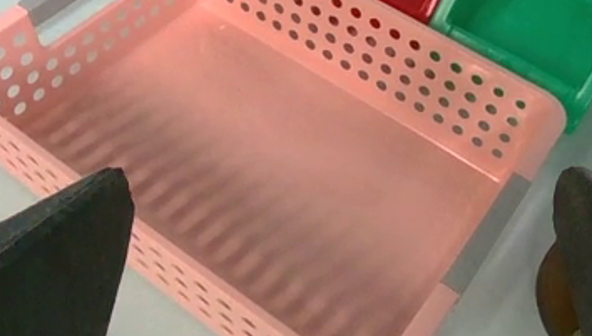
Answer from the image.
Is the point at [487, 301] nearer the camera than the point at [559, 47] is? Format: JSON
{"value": true}
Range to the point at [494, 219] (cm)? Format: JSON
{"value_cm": 36}
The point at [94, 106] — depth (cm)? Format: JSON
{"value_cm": 48}
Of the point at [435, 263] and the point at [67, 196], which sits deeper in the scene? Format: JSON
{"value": "point at [435, 263]"}
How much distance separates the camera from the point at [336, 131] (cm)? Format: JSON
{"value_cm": 48}
